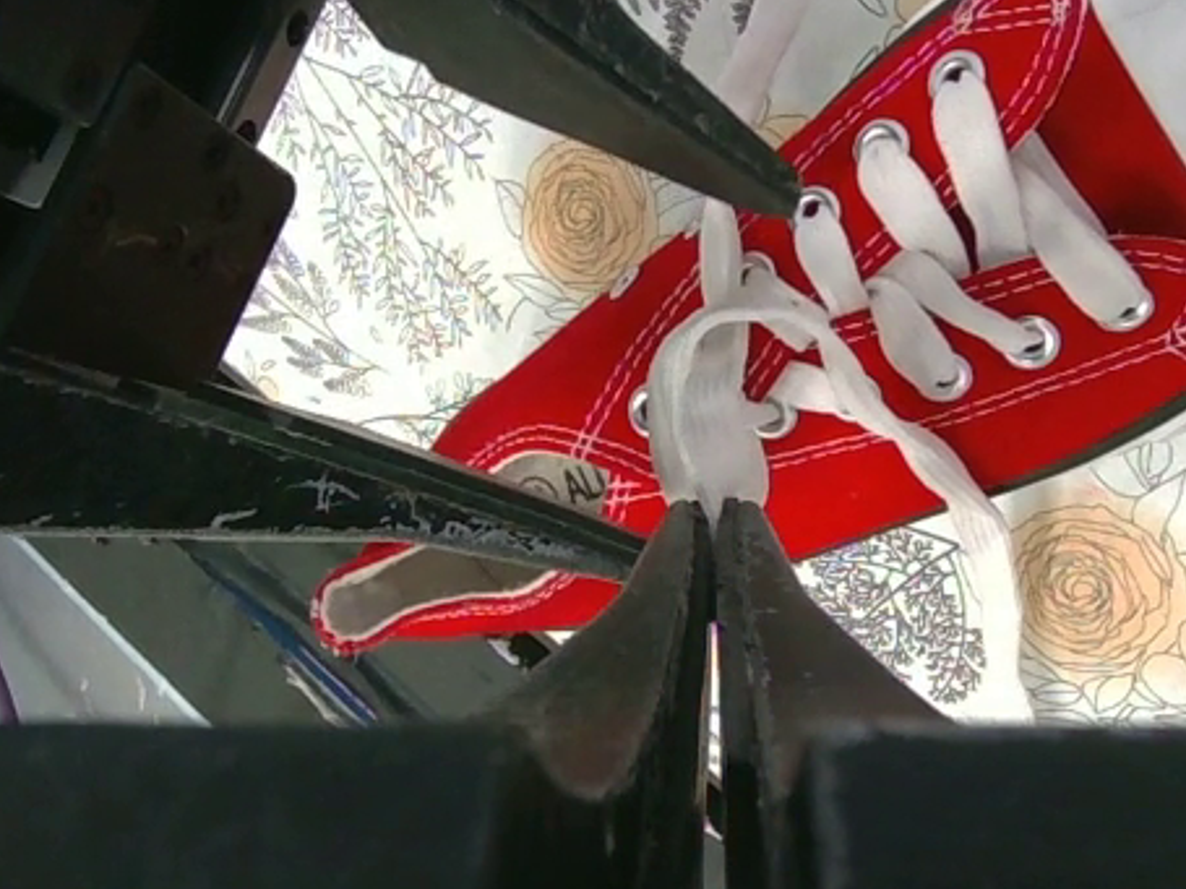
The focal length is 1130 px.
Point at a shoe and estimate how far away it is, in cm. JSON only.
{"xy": [1153, 147], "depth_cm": 17.7}
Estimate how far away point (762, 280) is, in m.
0.197
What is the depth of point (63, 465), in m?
0.120
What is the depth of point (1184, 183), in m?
0.178
